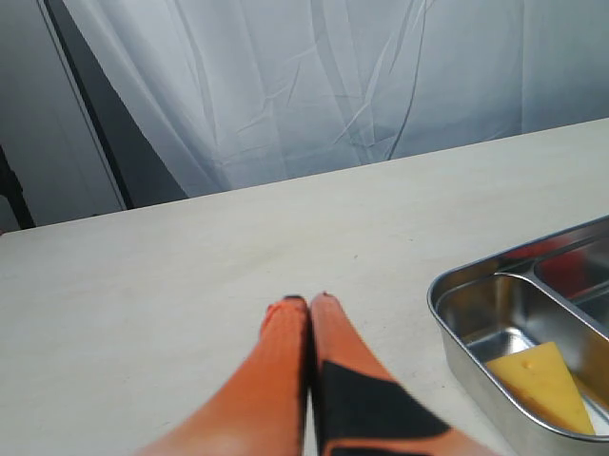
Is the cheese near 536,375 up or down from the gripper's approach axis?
down
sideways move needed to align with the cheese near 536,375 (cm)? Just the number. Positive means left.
-14.0
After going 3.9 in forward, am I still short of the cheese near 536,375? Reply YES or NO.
YES
